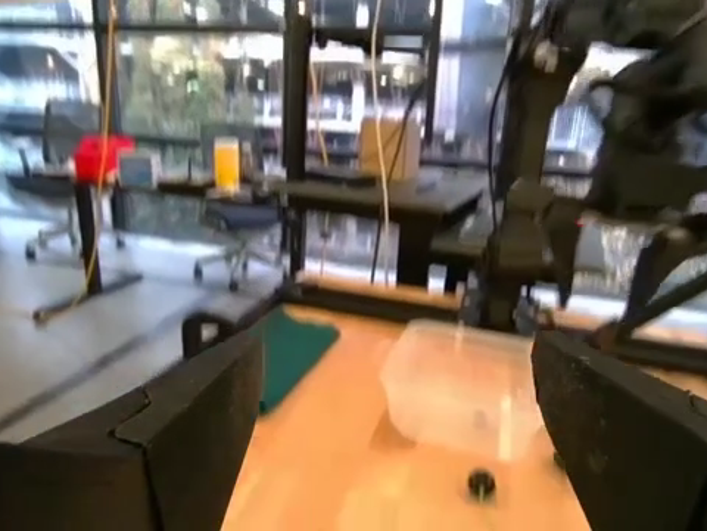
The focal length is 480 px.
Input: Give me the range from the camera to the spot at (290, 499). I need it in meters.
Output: 0.42 m
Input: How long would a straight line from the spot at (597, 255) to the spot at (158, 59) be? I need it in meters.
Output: 3.41 m
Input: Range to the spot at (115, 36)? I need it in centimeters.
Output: 344 cm
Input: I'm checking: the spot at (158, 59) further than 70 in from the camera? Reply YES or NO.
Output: YES
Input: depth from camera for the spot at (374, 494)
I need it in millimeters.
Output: 427 mm
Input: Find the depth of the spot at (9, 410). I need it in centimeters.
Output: 185 cm
